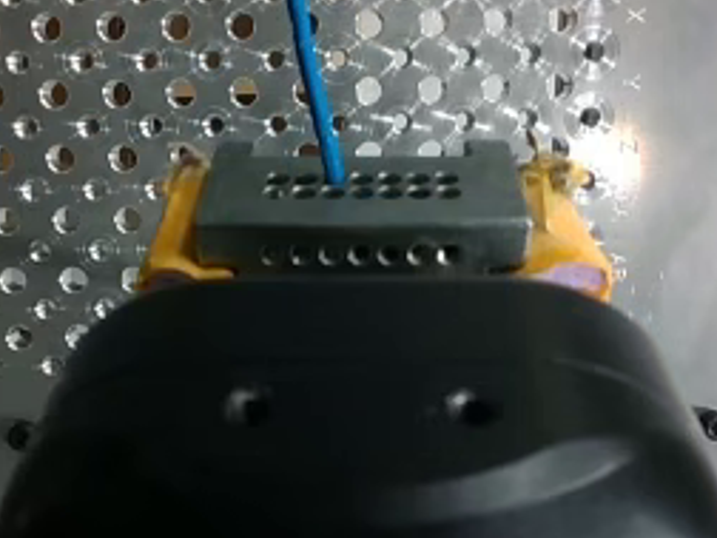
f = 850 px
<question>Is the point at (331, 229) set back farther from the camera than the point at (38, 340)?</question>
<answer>Nope.</answer>
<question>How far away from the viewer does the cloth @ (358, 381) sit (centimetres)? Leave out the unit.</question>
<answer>Can't see any cloth.</answer>
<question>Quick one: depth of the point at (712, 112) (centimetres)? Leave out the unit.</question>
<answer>28.2</answer>
